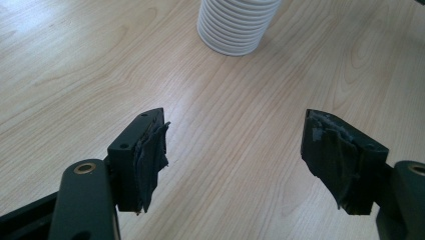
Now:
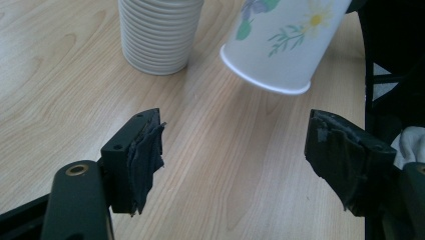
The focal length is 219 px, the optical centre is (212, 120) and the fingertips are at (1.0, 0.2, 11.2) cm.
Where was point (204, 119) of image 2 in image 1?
[269, 104]
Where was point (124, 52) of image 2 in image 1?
[199, 30]
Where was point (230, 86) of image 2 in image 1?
[297, 75]
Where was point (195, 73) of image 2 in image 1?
[264, 58]
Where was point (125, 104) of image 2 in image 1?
[196, 78]
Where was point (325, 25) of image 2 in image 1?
out of view
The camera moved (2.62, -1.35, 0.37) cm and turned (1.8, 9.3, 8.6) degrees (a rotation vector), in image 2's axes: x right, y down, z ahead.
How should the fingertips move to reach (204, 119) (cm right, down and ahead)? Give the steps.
Match in image 1: (269, 104)
Lens distortion: small
With the camera's turn undone = (269, 104) rotated by (-1.8, -9.3, -8.6) degrees = (230, 106)
Parallax in x = 230 − 204 = 26 px
Pixels from centre = 230 − 212 = 18 px
Depth = (focal length × move right − pixels from centre × move ahead) / parallax = (219 × 2.62 − 18 × 0.37) / 26 = (573.78 − 6.66) / 26 = 567.12 / 26 = 21.8 cm
Right of the camera = (x − centre x) × depth / focal length = (204 − 212) × 21.8 / 219 = -0.8 cm
Down from the camera = (y − centre y) × depth / focal length = (119 − 120) × 21.8 / 219 = -0.1 cm
From the fingertips = (right, down, depth) − fingertips = (-0.8, -0.1, 21.8) − (1.0, 0.2, 11.2) = (-1.8, -0.3, 10.6) cm
Between the fingers? no
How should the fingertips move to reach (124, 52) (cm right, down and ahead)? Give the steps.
Match in image 1: (199, 30)
Lens distortion: small
With the camera's turn undone = (199, 30) rotated by (-1.8, -9.3, -8.6) degrees = (150, 41)
Parallax in x = 150 − 124 = 26 px
Pixels from centre = 150 − 212 = -62 px
Depth = (focal length × move right − pixels from centre × move ahead) / parallax = (219 × 2.62 − (-62) × 0.37) / 26 = (573.78 − (-22.94)) / 26 = 596.72 / 26 = 23.0 cm
Right of the camera = (x − centre x) × depth / focal length = (124 − 212) × 23.0 / 219 = -9.2 cm
Down from the camera = (y − centre y) × depth / focal length = (52 − 120) × 23.0 / 219 = -7.1 cm
From the fingertips = (right, down, depth) − fingertips = (-9.2, -7.1, 23.0) − (1.0, 0.2, 11.2) = (-10.2, -7.3, 11.8) cm
Between the fingers? no
